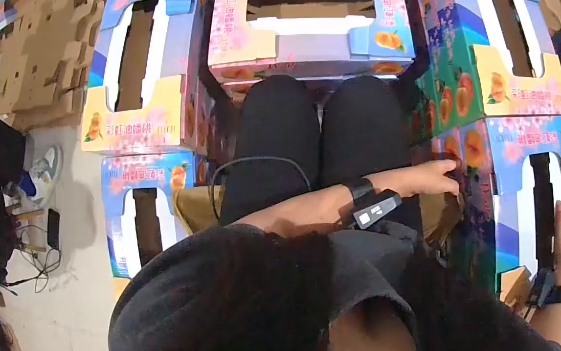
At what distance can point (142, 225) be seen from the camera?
742 millimetres

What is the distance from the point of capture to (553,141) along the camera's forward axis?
1.237 feet

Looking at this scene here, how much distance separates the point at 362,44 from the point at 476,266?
46.8 centimetres

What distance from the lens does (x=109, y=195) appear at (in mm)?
598

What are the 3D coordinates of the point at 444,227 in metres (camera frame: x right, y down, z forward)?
(0.303, 0.106, 0.500)

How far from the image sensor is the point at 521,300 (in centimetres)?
34.8

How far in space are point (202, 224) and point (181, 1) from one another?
0.445m

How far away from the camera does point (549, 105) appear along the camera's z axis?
1.249 ft

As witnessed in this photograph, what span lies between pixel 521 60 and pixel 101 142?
91.2cm

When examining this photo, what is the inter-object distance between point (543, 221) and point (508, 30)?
0.436m

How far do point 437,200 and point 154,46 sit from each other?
0.628 metres

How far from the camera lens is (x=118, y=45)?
0.534 meters

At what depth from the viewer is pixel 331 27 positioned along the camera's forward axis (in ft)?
1.669

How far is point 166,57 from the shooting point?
1.747 ft

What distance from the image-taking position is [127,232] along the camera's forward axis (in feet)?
1.965

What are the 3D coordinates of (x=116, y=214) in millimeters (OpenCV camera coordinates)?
(-374, 97, 601)

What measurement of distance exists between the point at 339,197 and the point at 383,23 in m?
0.354

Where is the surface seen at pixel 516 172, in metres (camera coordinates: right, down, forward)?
(0.383, 0.007, 0.382)
